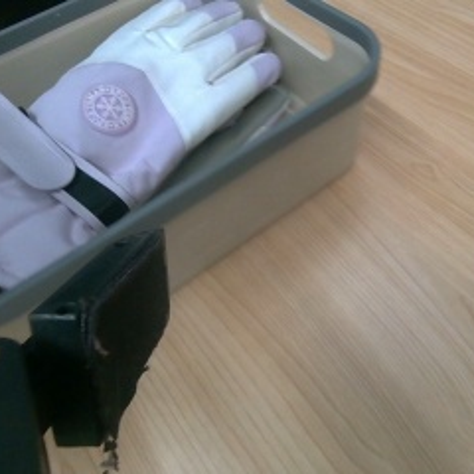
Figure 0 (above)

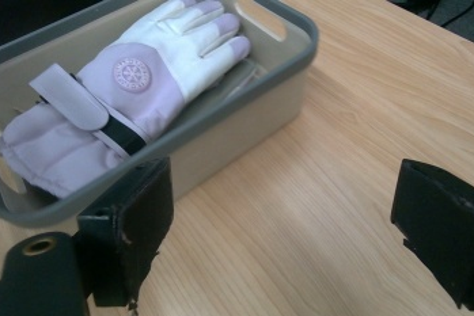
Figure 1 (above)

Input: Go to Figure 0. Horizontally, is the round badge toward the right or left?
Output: left
